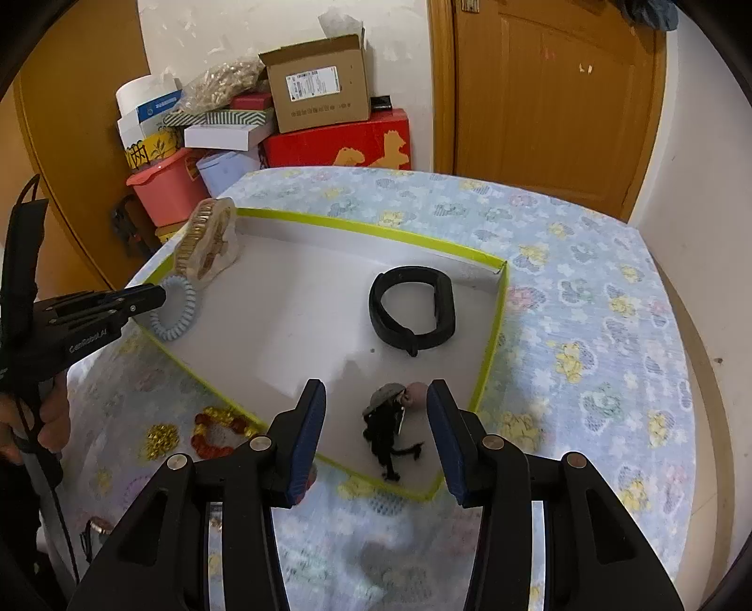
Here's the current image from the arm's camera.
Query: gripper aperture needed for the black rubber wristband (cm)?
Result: 5.2
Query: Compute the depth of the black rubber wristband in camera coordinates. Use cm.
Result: 17.0
